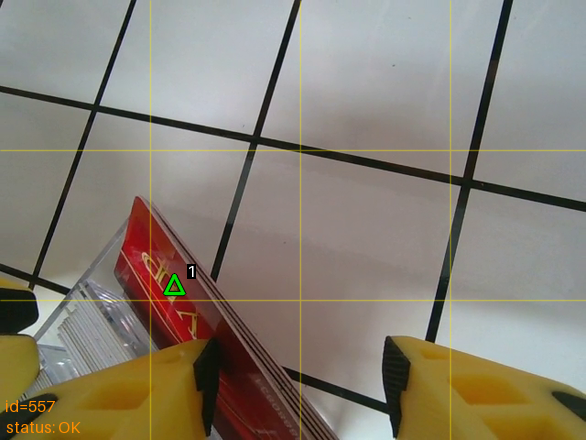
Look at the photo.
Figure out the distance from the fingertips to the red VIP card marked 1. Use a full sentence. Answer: The straight-line distance between the gripper tips and the red VIP card marked 1 is 0.038m.
